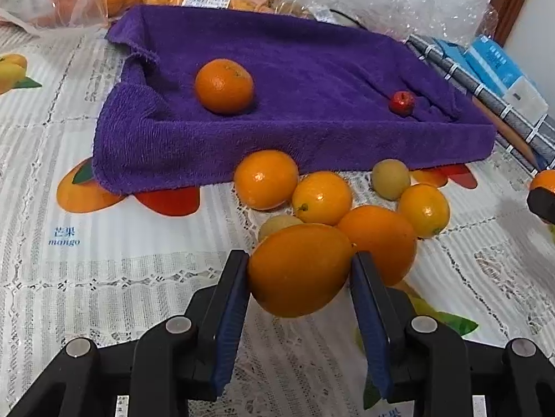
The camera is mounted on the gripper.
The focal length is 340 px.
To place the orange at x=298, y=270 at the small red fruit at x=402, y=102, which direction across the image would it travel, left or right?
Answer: right
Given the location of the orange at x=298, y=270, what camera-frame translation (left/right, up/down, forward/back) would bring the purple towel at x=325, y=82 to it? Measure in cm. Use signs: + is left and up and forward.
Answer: [2.5, -11.7, -21.4]
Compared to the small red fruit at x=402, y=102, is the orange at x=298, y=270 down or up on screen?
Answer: down
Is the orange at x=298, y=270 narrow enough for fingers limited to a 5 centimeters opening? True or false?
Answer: True
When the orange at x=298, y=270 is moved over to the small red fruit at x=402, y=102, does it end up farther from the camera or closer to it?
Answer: farther
